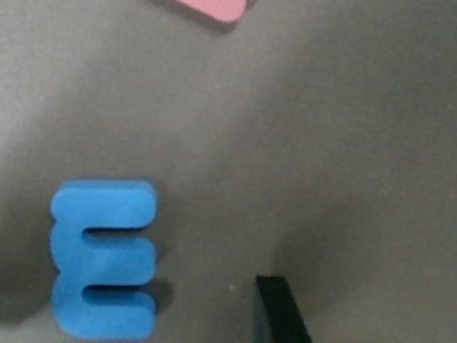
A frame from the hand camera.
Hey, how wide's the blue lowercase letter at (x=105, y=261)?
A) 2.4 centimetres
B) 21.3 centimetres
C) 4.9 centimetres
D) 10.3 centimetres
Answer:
A
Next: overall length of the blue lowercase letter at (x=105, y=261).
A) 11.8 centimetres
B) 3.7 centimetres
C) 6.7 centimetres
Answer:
B
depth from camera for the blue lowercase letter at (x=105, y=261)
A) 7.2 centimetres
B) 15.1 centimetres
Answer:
B
